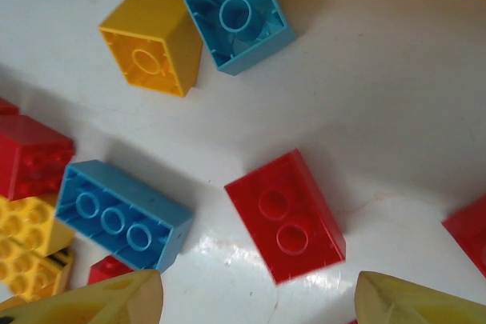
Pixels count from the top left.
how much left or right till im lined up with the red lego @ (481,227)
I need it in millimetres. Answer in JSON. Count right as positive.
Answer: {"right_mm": 77}
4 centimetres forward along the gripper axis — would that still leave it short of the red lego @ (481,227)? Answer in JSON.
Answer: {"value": false}
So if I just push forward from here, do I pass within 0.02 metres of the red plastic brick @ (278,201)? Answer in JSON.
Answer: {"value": true}
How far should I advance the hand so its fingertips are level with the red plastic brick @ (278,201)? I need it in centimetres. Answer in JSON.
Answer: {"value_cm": 4.1}
